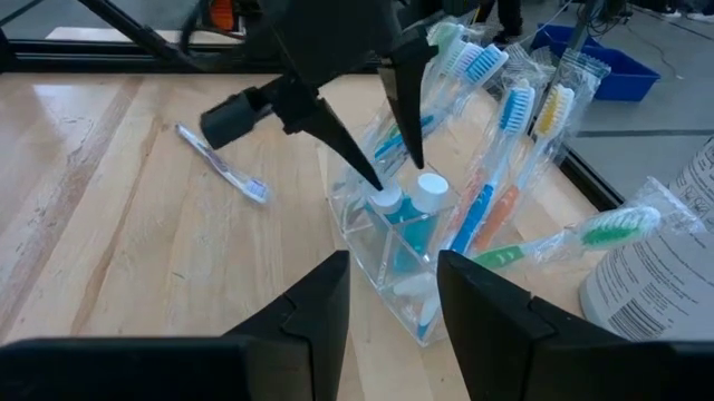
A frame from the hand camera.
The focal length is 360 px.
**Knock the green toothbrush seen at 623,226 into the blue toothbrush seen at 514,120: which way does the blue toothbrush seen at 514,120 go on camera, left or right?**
left

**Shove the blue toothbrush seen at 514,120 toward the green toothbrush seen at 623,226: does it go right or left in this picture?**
right

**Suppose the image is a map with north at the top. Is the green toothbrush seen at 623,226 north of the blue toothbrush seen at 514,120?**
no

